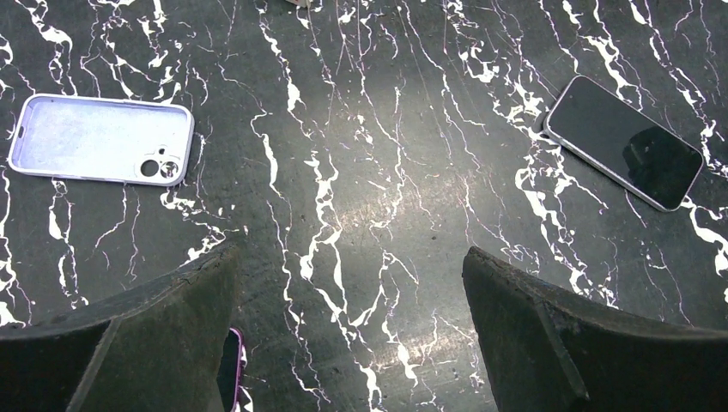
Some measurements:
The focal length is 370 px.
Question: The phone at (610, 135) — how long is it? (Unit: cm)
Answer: ~14.6 centimetres

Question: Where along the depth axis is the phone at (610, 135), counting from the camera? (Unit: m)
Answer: ~0.349 metres

